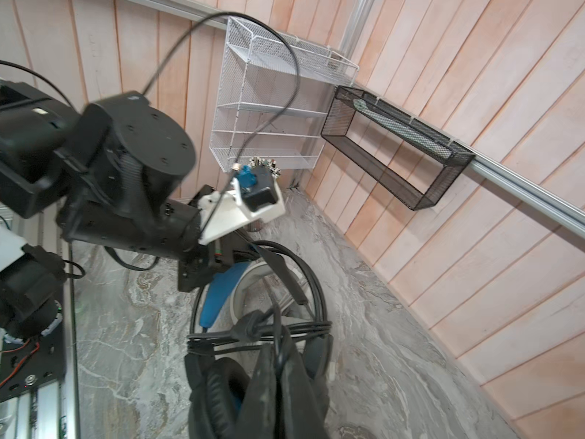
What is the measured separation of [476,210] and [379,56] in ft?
1.52

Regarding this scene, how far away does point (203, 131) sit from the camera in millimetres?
678

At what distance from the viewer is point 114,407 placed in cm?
34.8

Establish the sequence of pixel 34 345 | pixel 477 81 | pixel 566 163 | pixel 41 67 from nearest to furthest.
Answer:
1. pixel 34 345
2. pixel 41 67
3. pixel 566 163
4. pixel 477 81

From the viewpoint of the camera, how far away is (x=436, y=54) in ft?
1.99

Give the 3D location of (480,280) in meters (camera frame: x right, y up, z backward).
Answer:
(0.434, -0.131, -0.602)

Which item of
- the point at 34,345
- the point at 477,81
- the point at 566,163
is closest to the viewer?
the point at 34,345

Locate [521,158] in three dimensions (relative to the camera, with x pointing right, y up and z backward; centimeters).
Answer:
(45.9, 11.5, -52.6)

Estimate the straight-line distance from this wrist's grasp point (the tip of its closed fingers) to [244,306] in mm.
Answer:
468

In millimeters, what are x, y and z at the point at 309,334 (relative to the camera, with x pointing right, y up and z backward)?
(15, -108, -251)

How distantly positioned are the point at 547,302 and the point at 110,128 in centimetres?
75.6

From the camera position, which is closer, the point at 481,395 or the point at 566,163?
the point at 566,163

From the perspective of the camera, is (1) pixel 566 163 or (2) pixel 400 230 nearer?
(1) pixel 566 163

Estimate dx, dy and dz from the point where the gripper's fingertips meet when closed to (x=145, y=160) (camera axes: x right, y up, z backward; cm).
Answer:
(-8.9, 8.5, -5.9)

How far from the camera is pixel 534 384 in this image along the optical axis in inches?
21.83

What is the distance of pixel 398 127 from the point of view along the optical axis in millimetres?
568

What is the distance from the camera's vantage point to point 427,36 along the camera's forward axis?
615mm

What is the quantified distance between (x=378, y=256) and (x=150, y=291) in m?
0.63

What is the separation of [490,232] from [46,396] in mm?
853

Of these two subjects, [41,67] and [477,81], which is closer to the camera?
[41,67]

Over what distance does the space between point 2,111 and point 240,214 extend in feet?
0.62

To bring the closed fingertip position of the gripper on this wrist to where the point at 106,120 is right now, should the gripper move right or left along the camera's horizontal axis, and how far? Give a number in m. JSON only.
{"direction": "left", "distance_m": 0.112}

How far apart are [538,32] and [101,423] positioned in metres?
0.95

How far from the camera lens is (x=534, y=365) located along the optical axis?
551mm

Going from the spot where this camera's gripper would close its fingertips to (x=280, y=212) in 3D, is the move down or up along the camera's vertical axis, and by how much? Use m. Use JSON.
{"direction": "up", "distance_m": 0.056}

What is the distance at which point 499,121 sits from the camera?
0.54 m

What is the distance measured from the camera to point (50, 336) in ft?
1.21
